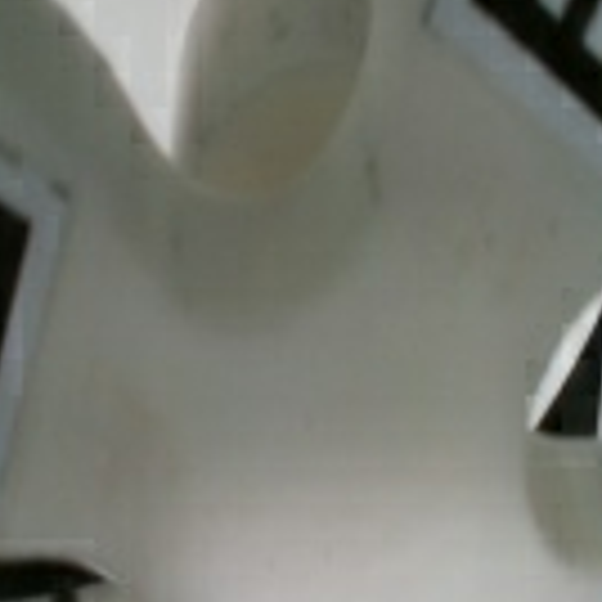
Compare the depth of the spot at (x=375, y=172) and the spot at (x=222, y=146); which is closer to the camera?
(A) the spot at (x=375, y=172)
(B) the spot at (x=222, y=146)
A
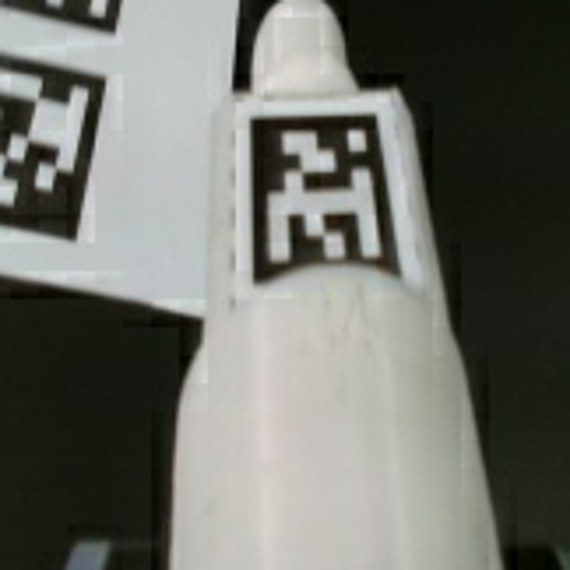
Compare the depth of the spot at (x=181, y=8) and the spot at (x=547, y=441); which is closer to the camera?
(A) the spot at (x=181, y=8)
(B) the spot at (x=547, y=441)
B
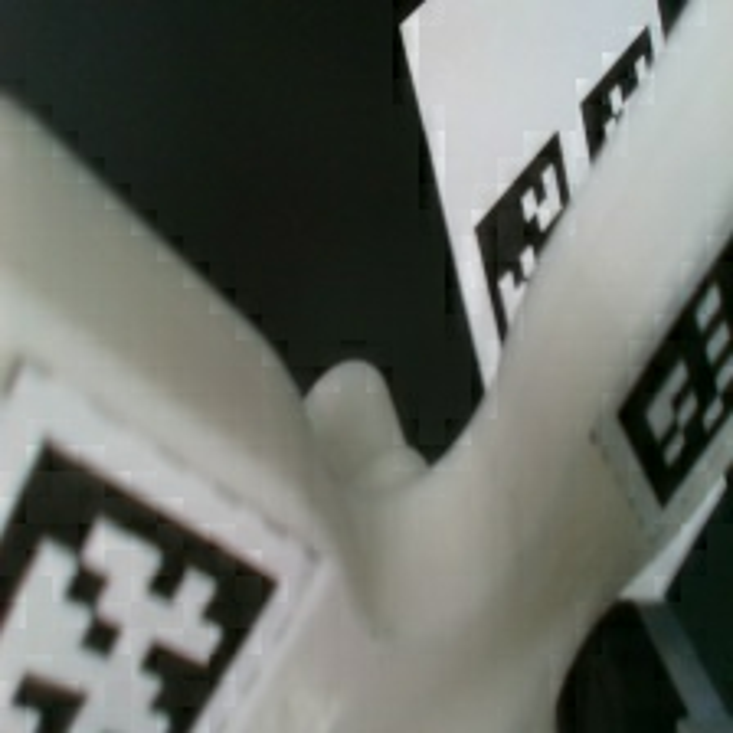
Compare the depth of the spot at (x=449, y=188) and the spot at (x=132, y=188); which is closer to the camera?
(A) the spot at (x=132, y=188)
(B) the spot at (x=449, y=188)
A
